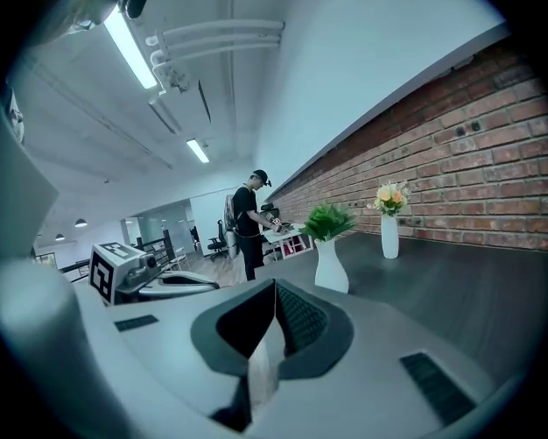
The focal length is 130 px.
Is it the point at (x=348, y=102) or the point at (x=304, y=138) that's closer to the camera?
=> the point at (x=348, y=102)
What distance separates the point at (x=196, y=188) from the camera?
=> approx. 4.01 meters
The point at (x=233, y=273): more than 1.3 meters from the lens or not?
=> yes
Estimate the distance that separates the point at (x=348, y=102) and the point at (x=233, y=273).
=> approx. 3.02 meters
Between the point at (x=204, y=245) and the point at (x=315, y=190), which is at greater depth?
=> the point at (x=204, y=245)
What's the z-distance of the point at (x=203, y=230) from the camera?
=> approx. 4.09 meters
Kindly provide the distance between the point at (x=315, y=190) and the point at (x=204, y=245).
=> approx. 4.07 meters
